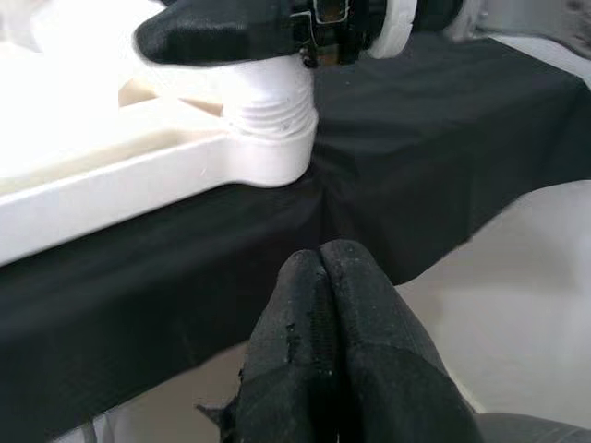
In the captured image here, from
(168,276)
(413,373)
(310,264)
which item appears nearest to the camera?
(413,373)

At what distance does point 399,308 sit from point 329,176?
0.201m

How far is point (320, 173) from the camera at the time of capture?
26.7 centimetres

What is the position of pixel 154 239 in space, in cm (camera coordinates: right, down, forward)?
(-8.5, 1.3, 21.9)

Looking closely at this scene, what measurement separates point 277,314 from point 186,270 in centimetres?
15.7

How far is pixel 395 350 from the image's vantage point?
0.060 metres

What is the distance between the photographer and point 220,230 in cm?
22.9

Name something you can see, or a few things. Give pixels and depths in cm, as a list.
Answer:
- corner socket (268, 138): 23.5 cm

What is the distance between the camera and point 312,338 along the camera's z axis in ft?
0.206

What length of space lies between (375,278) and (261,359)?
2.8 cm

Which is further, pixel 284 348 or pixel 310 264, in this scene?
pixel 310 264

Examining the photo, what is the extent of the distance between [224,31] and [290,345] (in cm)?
12.2

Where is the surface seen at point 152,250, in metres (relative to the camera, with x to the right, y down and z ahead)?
(-0.084, 0.019, 0.214)

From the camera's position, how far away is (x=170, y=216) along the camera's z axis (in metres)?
0.230

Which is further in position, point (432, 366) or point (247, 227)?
point (247, 227)

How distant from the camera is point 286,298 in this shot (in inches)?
2.88

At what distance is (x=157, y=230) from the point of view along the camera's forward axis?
0.223m

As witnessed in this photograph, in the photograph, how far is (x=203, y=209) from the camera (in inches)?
9.32
